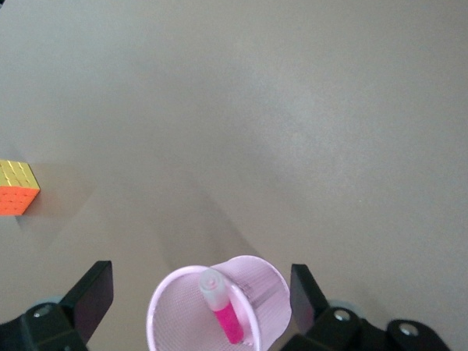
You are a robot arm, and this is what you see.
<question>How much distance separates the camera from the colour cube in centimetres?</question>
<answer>41.5 cm</answer>
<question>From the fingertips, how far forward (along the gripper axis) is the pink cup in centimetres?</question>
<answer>8.1 cm</answer>
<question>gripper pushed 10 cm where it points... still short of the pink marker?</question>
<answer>no</answer>
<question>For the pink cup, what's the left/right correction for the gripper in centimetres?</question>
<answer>5.0 cm right</answer>
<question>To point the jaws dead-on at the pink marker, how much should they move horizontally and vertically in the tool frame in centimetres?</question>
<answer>1.3 cm right / 4.6 cm down</answer>
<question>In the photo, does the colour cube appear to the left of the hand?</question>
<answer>yes</answer>
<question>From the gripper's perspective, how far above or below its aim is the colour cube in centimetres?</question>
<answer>1.5 cm up</answer>
